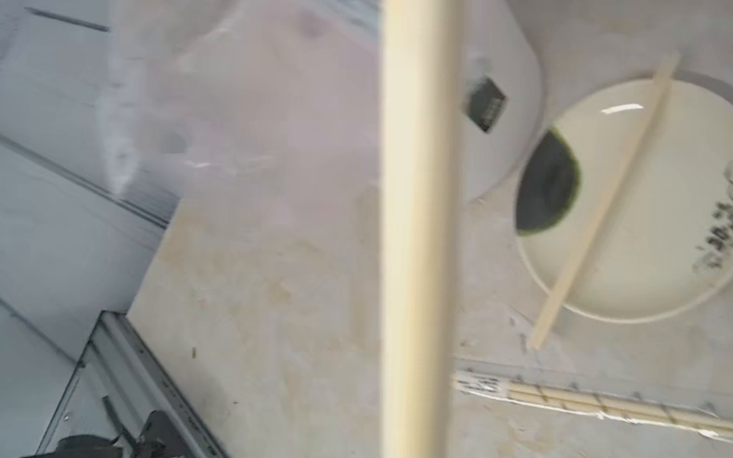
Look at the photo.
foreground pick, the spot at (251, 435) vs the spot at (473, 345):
The spot at (473, 345).
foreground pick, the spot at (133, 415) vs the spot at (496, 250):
The spot at (496, 250).
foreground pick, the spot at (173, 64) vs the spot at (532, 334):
The spot at (173, 64).
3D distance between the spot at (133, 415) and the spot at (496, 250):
45.4 centimeters.
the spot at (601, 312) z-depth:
32.6 centimeters.
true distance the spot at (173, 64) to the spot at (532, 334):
26.2 centimeters.
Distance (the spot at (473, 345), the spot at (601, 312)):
9.5 centimeters.
